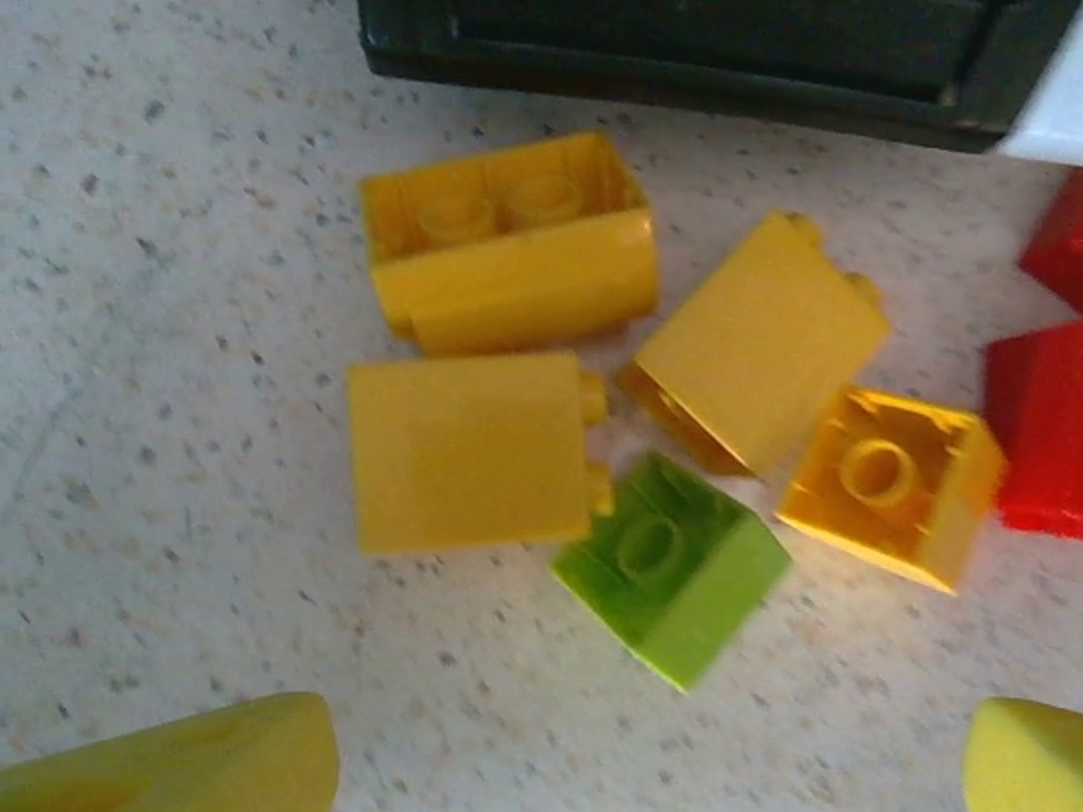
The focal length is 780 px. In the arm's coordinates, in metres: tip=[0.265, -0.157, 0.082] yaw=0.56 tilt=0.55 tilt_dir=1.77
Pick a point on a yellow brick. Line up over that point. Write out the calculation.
Yellow brick: pixel (513, 247)
Going straight down, the gripper lands at: (577, 628)
Offset right in the picture: about -0.014 m
Offset up in the picture: about 0.069 m
Picture right, in the arm's axes = (cos(yaw), sin(yaw)) = (cos(0.56), sin(0.56)) = (0.847, 0.531)
Picture up, in the arm's axes = (-sin(yaw), cos(yaw)) = (-0.531, 0.847)
Move = offset right * picture right + offset up * picture up = -0.014 * (0.847, 0.531) + 0.069 * (-0.531, 0.847) = (-0.048, 0.051) m
Goal = tip + move = (0.265, -0.157) + (-0.048, 0.051) = (0.217, -0.106) m
Length of the move = sqrt((-0.048)^2 + 0.051^2) = 0.070 m
Lined up to begin with (within 0.02 m)? 0.070 >= 0.02, so no
